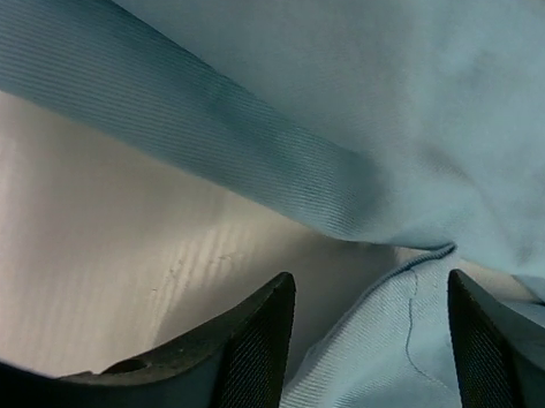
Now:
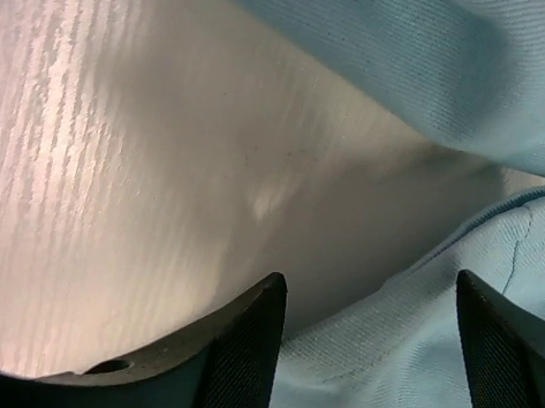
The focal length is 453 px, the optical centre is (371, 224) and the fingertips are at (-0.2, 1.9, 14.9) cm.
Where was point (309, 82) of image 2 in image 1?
[220, 210]
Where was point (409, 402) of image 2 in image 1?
out of view
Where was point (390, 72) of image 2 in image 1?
[288, 192]
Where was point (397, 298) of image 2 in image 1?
[321, 361]
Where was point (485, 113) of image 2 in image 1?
[368, 212]
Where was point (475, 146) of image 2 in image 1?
[362, 237]
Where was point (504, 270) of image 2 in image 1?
[403, 323]
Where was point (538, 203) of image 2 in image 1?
[422, 267]
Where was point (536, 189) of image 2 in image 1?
[419, 257]
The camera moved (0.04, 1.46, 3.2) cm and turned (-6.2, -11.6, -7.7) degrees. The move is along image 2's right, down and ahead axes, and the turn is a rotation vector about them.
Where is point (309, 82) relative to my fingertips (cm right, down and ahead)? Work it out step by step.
Same point in image 1: (220, 210)
Lens distortion: small
Without the rotation = (220, 210) rotated by (6.2, 11.6, 7.7) degrees = (322, 149)
Parallax in y = 149 − 82 = 67 px
Pixels from centre = 149 − 224 = -75 px
Depth = (focal length × move down − pixels from centre × move ahead) / parallax = (453 × 1.46 − (-75) × 3.2) / 67 = (661.38 − (-240)) / 67 = 901.38 / 67 = 13.5 cm
Right of the camera = (x − centre x) × depth / focal length = (309 − 371) × 13.5 / 453 = -1.8 cm
Down from the camera = (y − centre y) × depth / focal length = (82 − 224) × 13.5 / 453 = -4.2 cm
From the fingertips = (right, down, depth) − fingertips = (-1.8, -4.2, 13.5) − (-0.2, 1.9, 14.9) = (-1.6, -6.1, -1.4) cm
If I closed now, would that point be between the fingertips? no
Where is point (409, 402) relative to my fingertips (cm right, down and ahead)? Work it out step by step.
Same point in image 1: out of view, so can't triangulate
Estimated depth ≈ 20.5 cm
Right of the camera = (x − centre x) × depth / focal length = (409 − 371) × 20.5 / 453 = 1.7 cm
Down from the camera = (y − centre y) × depth / focal length = (402 − 224) × 20.5 / 453 = 8.1 cm
From the fingertips = (right, down, depth) − fingertips = (1.7, 8.1, 20.5) − (-0.2, 1.9, 14.9) = (1.9, 6.2, 5.6) cm
If I closed now, would that point be between the fingertips? no
